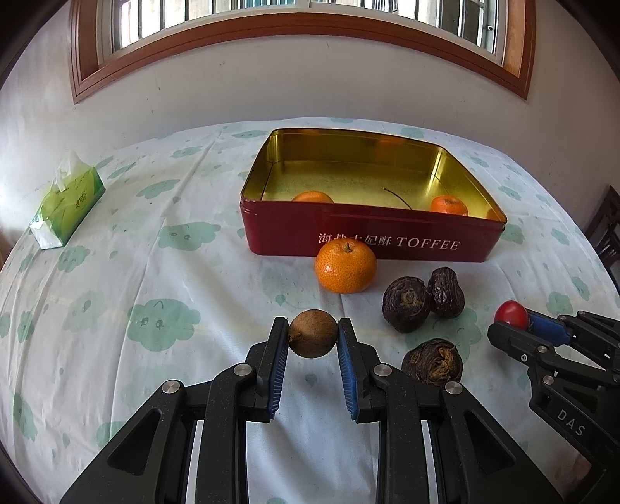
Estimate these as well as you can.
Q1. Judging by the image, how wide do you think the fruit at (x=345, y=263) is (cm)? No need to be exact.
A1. Around 4 centimetres, I'd say.

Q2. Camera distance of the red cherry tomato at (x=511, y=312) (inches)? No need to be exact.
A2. I'd estimate 5 inches.

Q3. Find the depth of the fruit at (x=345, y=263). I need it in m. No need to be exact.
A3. The camera is 0.15 metres from the fruit at (x=345, y=263).

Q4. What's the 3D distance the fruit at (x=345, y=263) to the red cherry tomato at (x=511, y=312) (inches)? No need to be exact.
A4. That's roughly 5 inches.

